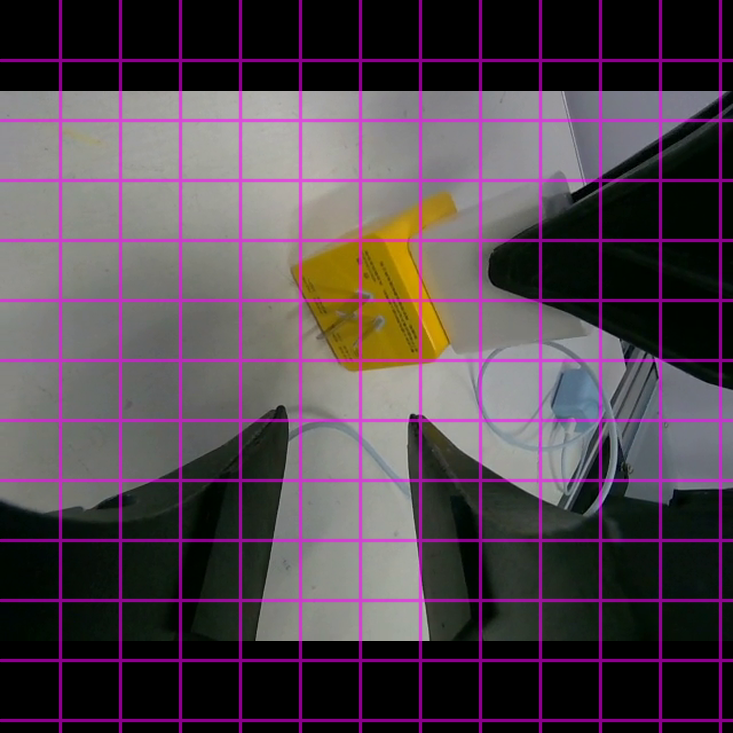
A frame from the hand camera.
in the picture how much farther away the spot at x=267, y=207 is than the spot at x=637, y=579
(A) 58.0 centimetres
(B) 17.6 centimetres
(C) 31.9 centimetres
B
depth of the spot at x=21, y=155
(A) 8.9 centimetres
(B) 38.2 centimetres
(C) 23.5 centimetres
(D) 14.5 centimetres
D
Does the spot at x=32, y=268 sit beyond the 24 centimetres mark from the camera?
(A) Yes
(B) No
B
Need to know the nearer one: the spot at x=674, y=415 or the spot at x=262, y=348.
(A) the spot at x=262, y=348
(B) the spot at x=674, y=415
A
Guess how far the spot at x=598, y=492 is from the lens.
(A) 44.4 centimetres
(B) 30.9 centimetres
A
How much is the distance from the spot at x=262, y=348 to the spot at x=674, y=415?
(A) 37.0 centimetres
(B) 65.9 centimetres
B
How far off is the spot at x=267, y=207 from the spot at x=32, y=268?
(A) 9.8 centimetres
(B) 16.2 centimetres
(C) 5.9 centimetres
A
